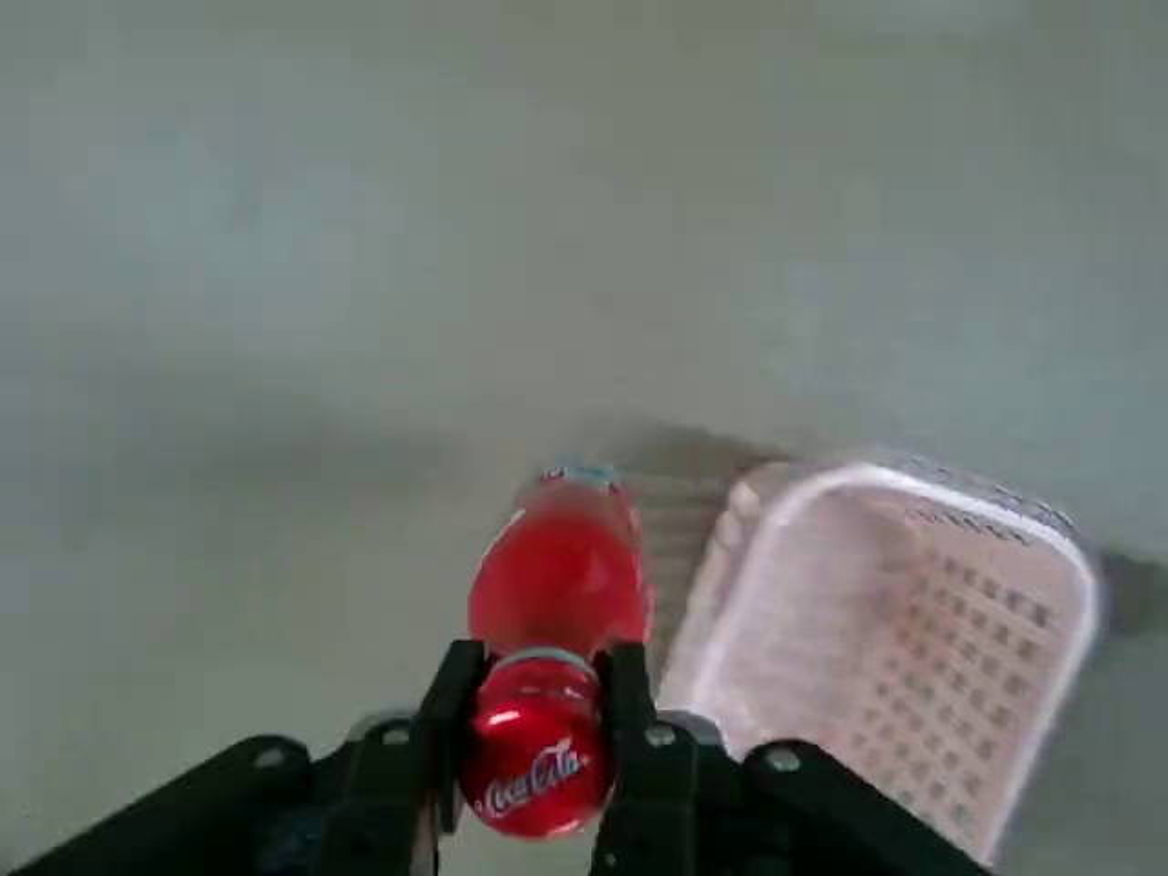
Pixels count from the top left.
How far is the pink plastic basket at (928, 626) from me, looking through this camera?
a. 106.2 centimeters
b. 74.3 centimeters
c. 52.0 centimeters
c. 52.0 centimeters
